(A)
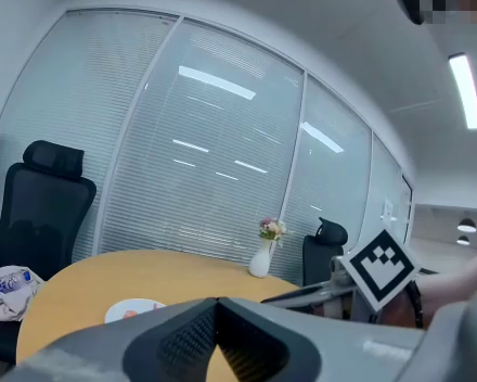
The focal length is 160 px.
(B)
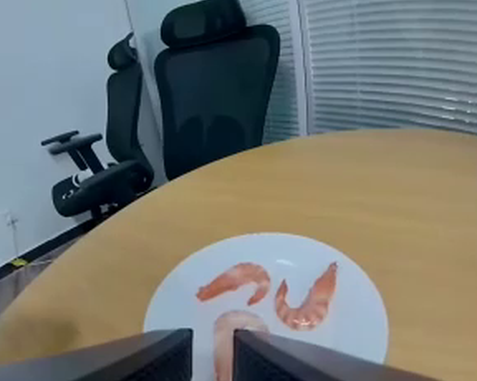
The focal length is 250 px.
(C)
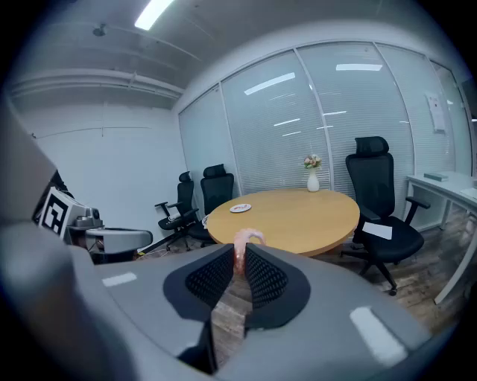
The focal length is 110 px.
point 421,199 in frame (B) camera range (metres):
0.253
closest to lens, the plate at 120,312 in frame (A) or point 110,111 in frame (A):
plate at 120,312 in frame (A)
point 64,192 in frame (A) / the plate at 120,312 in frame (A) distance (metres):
0.717
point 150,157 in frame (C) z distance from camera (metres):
1.618
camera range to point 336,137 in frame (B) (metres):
0.483
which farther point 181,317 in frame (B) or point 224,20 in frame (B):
point 224,20 in frame (B)
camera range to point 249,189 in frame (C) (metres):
1.442
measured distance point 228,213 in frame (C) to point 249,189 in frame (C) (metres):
0.753
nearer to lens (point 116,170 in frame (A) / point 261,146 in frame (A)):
point 116,170 in frame (A)
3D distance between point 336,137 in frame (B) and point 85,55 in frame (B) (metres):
1.557
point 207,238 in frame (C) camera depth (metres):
1.065
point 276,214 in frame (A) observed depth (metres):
1.088
